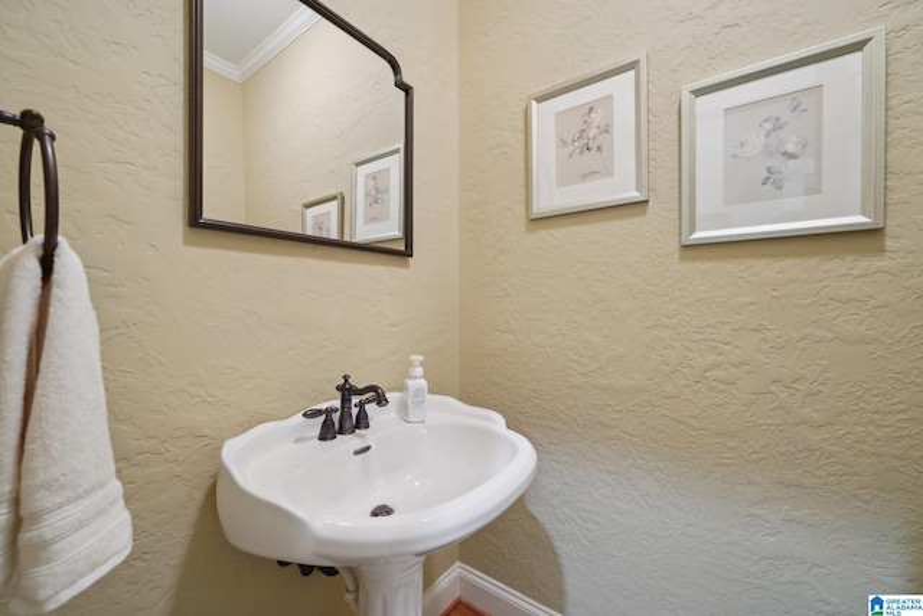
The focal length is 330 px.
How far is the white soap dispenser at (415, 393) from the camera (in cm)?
91.2
